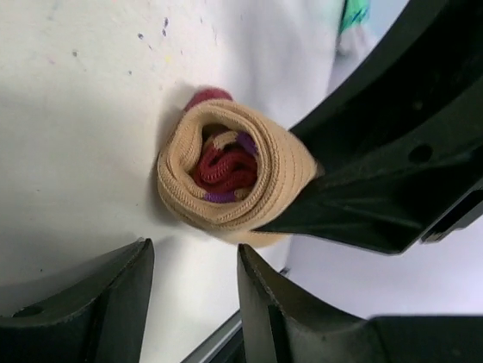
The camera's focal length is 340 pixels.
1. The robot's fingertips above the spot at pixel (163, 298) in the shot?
Yes.
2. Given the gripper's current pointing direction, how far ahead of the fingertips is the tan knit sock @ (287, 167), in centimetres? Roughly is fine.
1 centimetre forward.
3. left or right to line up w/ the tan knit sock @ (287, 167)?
Right!
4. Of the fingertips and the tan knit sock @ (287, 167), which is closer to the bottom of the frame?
The fingertips are nearer the bottom of the frame than the tan knit sock @ (287, 167).
